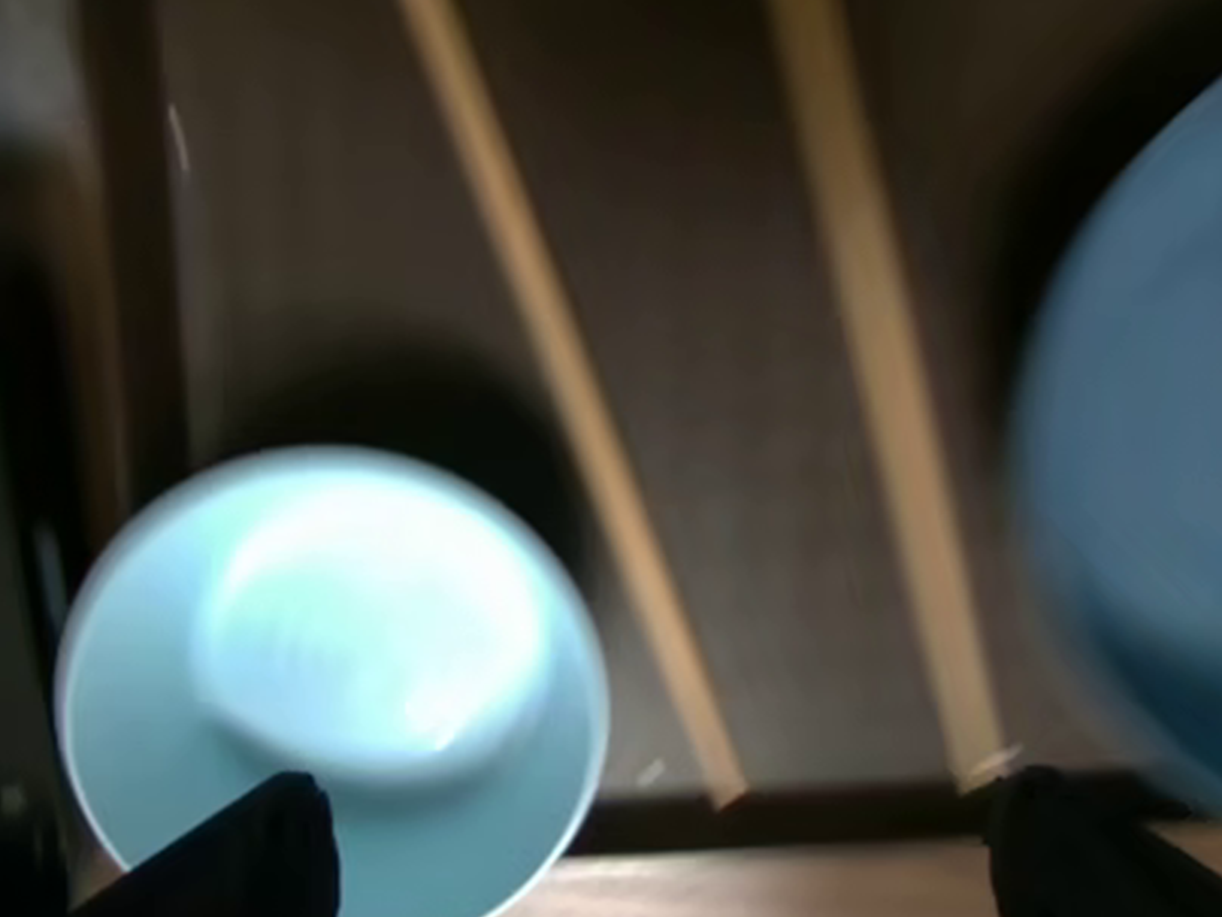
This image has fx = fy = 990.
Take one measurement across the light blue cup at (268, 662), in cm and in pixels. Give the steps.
Real span ≈ 11.9 cm
Opposite edges: (92, 575), (581, 816)
Apparent span = √((581 - 92)² + (816 - 575)²) = 545 px
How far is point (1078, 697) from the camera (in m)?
0.287
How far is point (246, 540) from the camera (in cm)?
23.6
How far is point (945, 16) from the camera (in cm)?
25.6
